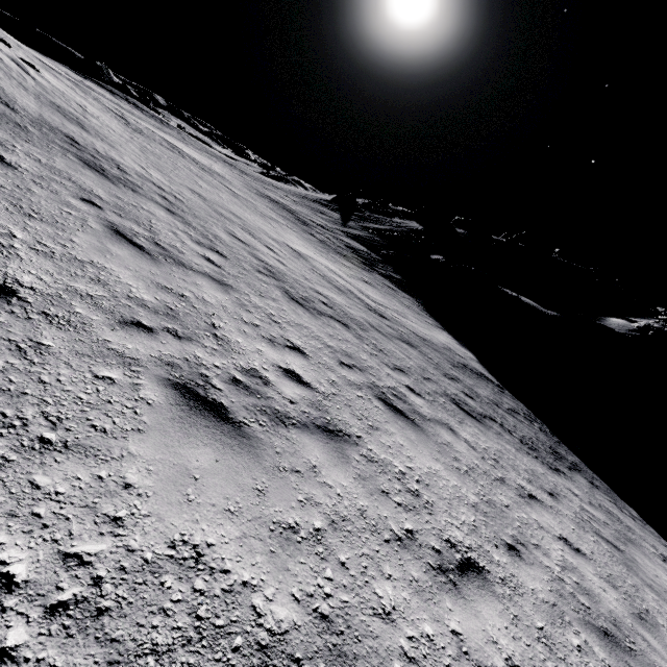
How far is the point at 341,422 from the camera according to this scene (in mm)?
4977

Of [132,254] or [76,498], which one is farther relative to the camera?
[132,254]

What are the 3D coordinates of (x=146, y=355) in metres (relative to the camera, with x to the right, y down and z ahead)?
(-2.06, 0.25, 3.67)

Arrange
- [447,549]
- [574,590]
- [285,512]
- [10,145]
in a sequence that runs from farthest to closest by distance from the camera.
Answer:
[10,145] → [574,590] → [447,549] → [285,512]

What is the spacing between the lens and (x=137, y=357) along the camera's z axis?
3559mm

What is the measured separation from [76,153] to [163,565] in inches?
411

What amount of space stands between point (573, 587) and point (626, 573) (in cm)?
289

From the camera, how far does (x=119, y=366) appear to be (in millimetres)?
3309

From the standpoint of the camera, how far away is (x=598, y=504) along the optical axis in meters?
9.50

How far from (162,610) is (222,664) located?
45cm

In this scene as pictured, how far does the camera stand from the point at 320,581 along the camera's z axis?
264 centimetres

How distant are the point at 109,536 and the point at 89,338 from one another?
6.89 feet

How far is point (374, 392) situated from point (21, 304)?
5.50m

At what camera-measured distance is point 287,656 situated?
209 cm

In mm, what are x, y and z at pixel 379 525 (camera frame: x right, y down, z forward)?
(498, 2064, 3580)

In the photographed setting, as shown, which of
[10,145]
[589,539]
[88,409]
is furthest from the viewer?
[589,539]

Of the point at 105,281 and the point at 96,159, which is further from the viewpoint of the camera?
the point at 96,159

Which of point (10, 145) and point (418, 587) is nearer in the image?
point (418, 587)

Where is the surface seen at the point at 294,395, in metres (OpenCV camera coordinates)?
(-0.57, 0.90, 4.84)

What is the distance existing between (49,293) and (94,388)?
1.50 meters

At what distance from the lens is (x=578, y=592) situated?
15.9 feet

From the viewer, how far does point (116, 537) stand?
6.84 feet

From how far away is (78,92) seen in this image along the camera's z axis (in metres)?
17.4
